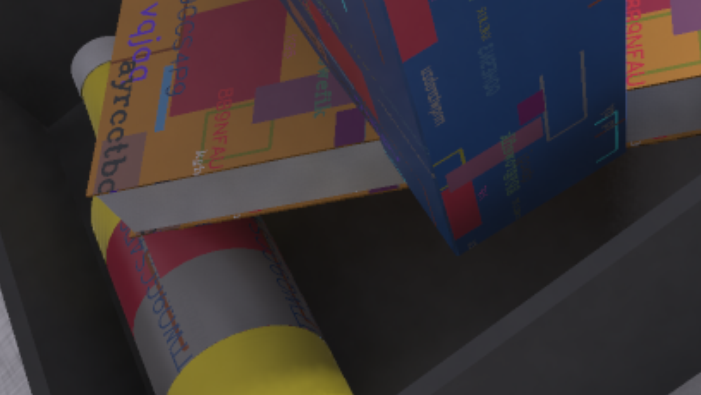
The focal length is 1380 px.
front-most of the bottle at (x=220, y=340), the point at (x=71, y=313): bottle at (x=220, y=340)
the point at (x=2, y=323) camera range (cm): 59.5
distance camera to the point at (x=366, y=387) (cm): 47.9
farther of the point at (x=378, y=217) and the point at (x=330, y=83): point at (x=378, y=217)
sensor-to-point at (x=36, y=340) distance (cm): 46.9
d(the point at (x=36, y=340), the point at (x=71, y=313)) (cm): 4.5
